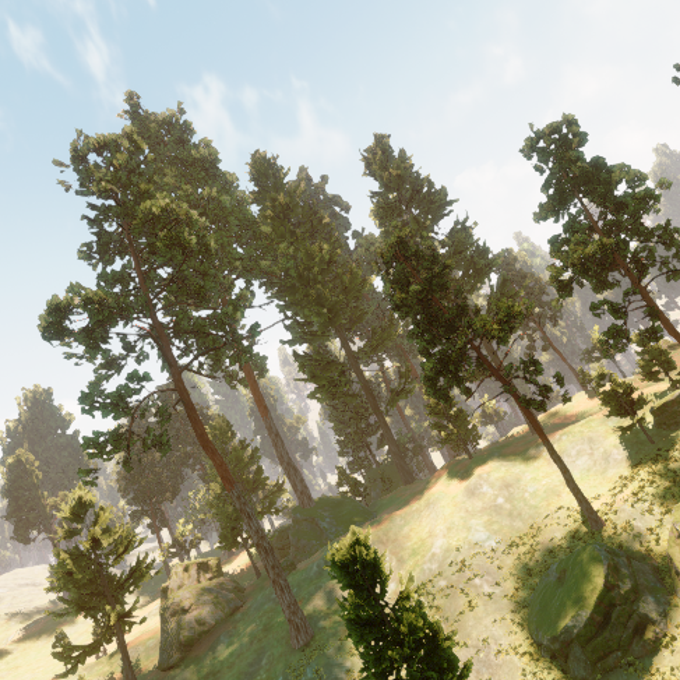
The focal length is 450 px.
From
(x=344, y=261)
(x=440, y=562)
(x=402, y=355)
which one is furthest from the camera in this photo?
(x=402, y=355)

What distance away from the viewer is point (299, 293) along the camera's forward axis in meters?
56.0

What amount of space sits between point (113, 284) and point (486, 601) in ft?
124

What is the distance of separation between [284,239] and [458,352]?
125 ft

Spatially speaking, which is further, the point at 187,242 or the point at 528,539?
the point at 187,242

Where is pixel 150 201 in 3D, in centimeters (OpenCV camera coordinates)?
(-1660, -1215, 3743)

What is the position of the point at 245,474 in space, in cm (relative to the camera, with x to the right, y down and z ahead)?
(-1382, 1893, 6502)

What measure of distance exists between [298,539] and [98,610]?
63.0ft

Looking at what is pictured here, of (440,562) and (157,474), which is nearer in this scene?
(440,562)

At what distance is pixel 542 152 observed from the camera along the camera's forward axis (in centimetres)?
3062

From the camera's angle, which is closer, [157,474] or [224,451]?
[224,451]

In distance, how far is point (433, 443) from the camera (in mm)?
76274

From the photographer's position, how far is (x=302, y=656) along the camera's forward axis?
33.3m

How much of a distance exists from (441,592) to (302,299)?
35301mm

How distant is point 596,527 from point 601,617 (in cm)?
794

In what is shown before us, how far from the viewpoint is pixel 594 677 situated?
2400cm

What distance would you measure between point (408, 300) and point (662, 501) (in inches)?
772

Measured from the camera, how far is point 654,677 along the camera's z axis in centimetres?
2244

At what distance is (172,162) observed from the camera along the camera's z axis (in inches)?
2200

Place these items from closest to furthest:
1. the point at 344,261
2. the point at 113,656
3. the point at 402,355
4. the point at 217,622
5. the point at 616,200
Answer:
the point at 616,200 < the point at 217,622 < the point at 113,656 < the point at 344,261 < the point at 402,355

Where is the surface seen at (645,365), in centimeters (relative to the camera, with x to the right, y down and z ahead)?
(2383, 177, 3631)

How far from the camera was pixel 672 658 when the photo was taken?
2248cm

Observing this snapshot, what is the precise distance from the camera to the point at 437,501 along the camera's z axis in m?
42.2
